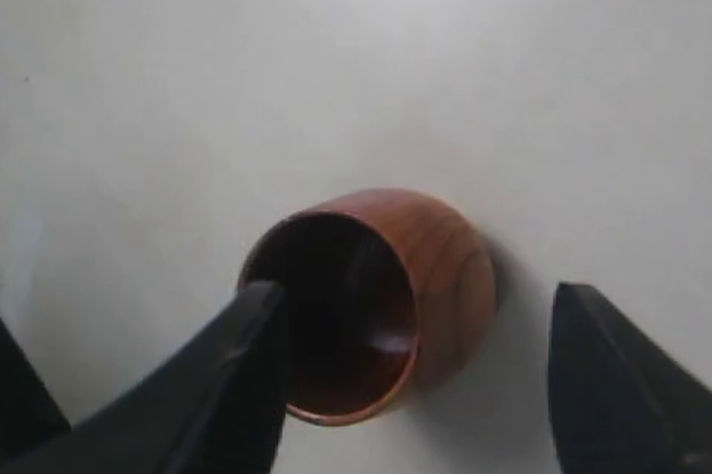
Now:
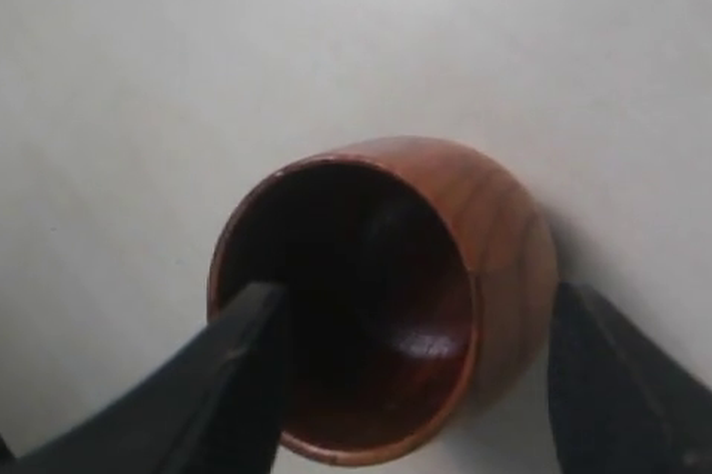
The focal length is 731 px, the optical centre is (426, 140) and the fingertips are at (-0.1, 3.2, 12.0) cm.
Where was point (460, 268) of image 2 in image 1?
[409, 290]
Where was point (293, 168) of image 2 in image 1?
[297, 217]
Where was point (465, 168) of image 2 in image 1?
[423, 216]
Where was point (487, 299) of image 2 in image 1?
[427, 313]
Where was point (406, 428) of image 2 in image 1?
[369, 400]
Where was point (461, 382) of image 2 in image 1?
[406, 370]
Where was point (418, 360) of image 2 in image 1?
[381, 353]
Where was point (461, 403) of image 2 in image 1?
[402, 382]
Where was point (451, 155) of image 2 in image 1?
[413, 205]
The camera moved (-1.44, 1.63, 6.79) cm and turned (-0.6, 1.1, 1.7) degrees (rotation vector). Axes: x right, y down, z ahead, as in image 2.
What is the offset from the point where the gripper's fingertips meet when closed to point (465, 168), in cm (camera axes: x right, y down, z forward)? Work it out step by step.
Match in image 1: (423, 216)
Lens distortion: small
Without the rotation = (423, 216) rotated by (0.6, -1.1, -1.7) degrees = (411, 209)
Disparity in x = 411 - 465 = -54 px
Pixels from centre = 411 - 426 = -15 px
Depth = (focal length * move right - pixels from centre * move ahead) / disparity = (731 * (-1.44) - (-15) * 6.79) / (-54) = (-1052.64 - (-101.85)) / (-54) = -950.79 / (-54) = 17.6 cm
Right of the camera = (x - centre x) * depth / focal length = (465 - 426) * 17.6 / 731 = 0.9 cm
Down from the camera = (y - centre y) * depth / focal length = (168 - 140) * 17.6 / 731 = 0.7 cm
Offset = (right, down, depth) - fingertips = (0.9, 0.7, 17.6) - (-0.1, 3.2, 12.0) = (1.0, -2.5, 5.6) cm
If I closed now, would that point be between the fingertips? no
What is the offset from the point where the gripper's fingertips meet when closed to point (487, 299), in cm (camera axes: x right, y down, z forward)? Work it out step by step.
Match in image 1: (427, 313)
Lens distortion: small
Without the rotation = (427, 313) rotated by (0.6, -1.1, -1.7) degrees = (418, 305)
Disparity in x = 418 - 487 = -69 px
Pixels from centre = 418 - 426 = -8 px
Depth = (focal length * move right - pixels from centre * move ahead) / disparity = (731 * (-1.44) - (-8) * 6.79) / (-69) = (-1052.64 - (-54.32)) / (-69) = -998.32 / (-69) = 14.5 cm
Right of the camera = (x - centre x) * depth / focal length = (487 - 426) * 14.5 / 731 = 1.2 cm
Down from the camera = (y - centre y) * depth / focal length = (299 - 140) * 14.5 / 731 = 3.2 cm
Offset = (right, down, depth) - fingertips = (1.2, 3.2, 14.5) - (-0.1, 3.2, 12.0) = (1.3, 0.0, 2.5) cm
If I closed now, would that point be between the fingertips? no
